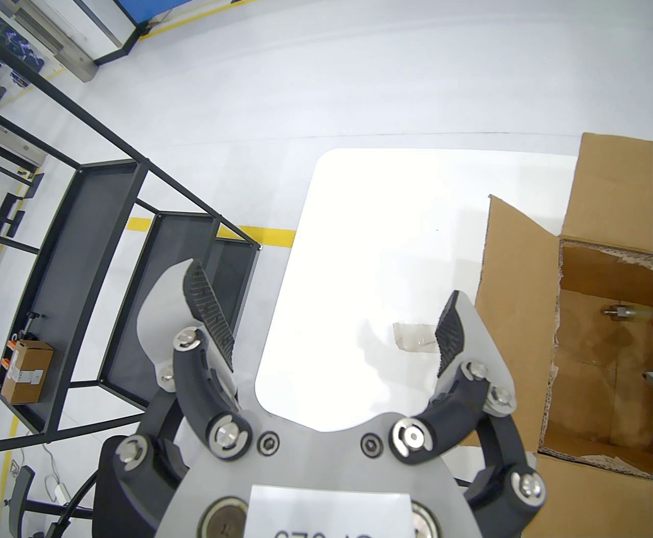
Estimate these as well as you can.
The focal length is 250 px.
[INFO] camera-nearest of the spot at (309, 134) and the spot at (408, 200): spot at (408, 200)
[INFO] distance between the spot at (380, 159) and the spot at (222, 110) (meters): 1.72
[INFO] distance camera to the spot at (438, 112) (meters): 1.24
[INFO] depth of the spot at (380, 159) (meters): 0.54
